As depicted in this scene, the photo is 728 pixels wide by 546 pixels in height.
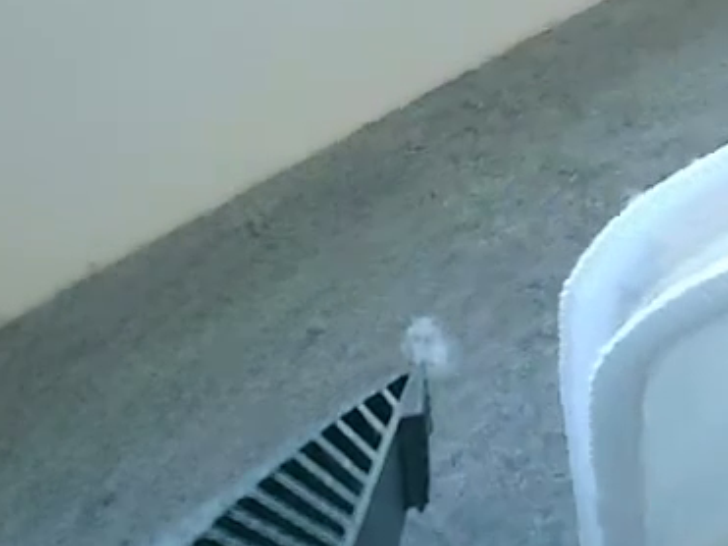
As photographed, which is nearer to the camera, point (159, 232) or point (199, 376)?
point (199, 376)

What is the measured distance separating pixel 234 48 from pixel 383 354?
23.4 centimetres

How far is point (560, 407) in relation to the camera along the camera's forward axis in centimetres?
36.4

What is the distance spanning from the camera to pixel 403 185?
0.53 m

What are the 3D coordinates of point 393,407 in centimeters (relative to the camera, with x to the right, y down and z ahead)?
(0.4, 1.9, 12.4)

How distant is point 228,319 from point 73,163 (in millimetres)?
141

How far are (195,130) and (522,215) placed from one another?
8.47 inches

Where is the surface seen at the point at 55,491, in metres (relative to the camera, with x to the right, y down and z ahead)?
(-0.137, 0.098, 0.420)

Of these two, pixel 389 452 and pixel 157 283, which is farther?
pixel 157 283

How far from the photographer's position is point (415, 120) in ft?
1.94

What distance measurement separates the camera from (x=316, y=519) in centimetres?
10.1

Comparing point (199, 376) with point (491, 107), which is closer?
point (199, 376)

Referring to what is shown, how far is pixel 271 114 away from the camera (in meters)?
0.58

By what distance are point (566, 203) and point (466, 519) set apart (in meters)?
0.20

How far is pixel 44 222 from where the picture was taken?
1.779 feet

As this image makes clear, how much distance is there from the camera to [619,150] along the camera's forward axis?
1.633ft

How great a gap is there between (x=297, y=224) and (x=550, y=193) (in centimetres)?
15.2

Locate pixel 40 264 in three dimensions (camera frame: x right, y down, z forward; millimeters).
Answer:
(-191, -6, 552)

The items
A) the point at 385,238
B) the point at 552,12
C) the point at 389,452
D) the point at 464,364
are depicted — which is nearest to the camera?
the point at 389,452

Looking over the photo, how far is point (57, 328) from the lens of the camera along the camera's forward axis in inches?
20.62

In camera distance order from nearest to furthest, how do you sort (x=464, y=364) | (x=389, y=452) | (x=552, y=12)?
1. (x=389, y=452)
2. (x=464, y=364)
3. (x=552, y=12)

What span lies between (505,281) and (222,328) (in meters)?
0.15

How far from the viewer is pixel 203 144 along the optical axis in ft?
1.86
